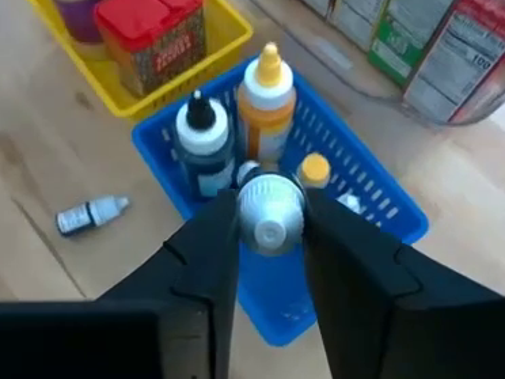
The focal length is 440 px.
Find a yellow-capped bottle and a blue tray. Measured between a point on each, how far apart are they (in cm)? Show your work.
Yellow-capped bottle: at (268, 93), depth ≈ 23.9 cm
Blue tray: at (273, 290), depth ≈ 28.5 cm
Difference in the image plane ≈ 12.2 cm
Depth difference = 28.5 − 23.9 = 4.6 cm
Straight-line distance = √(difference in the image plane² + depth difference²) = √(12.2² + 4.6²) = 13.0 cm
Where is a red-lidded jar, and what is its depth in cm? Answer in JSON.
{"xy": [150, 15], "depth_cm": 27.8}
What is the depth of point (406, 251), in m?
0.071
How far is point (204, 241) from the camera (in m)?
0.077
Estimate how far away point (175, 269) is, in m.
0.067
